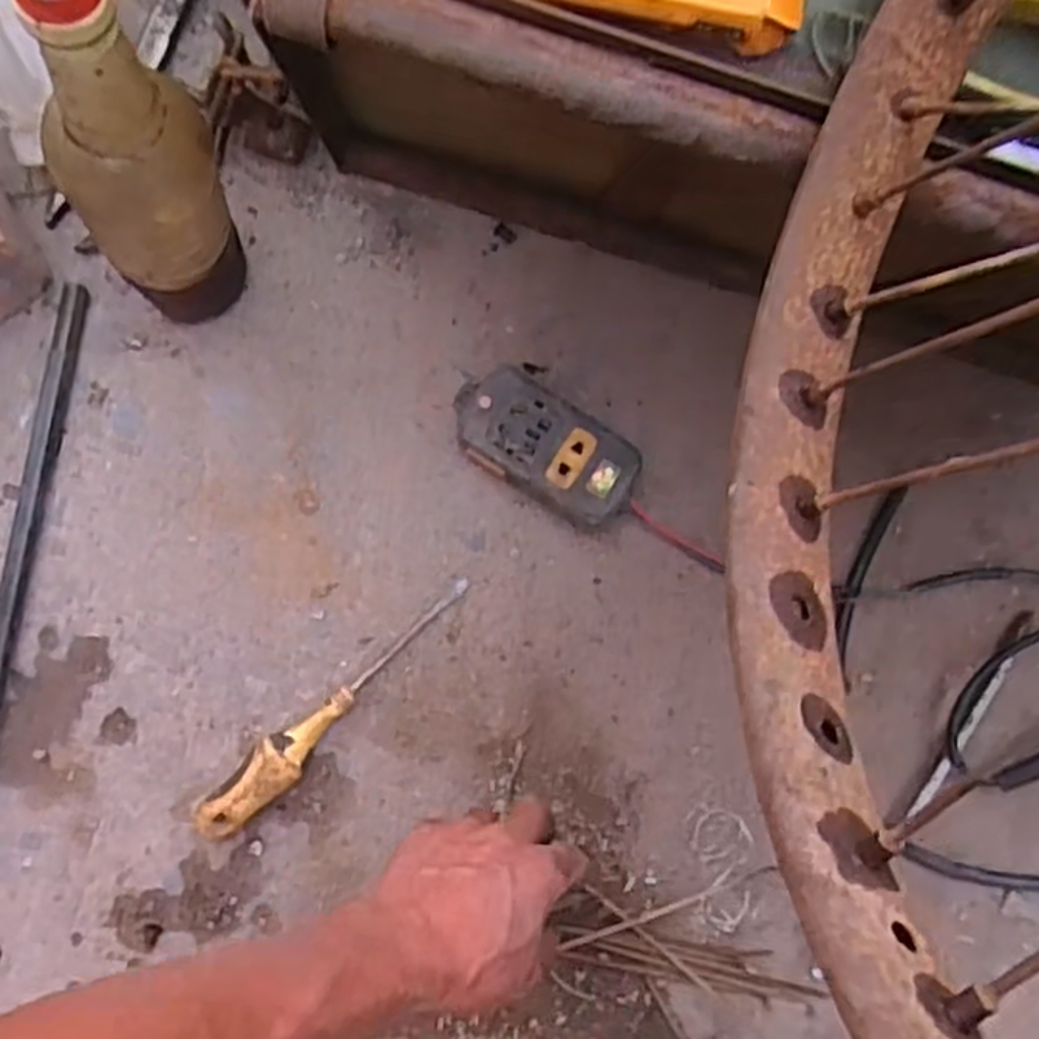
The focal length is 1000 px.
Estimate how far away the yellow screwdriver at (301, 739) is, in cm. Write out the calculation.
Edges: (462, 579), (204, 837)
True size across the line of sight ~ 22.3 cm
Size in pixels = sqrt((462 - 204)**2 + (837 - 579)**2) = 365 px
Distance = focal length * true size / size in pixels = 1000 * 22.3 / 365 = 61.1 cm
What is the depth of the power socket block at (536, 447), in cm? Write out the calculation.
Edges: (459, 388), (627, 505)
True size across the line of sight ~ 12.8 cm
Size in pixels = sqrt((627 - 459)**2 + (505 - 388)**2) = 205 px
Distance = focal length * true size / size in pixels = 1000 * 12.8 / 205 = 62.4 cm
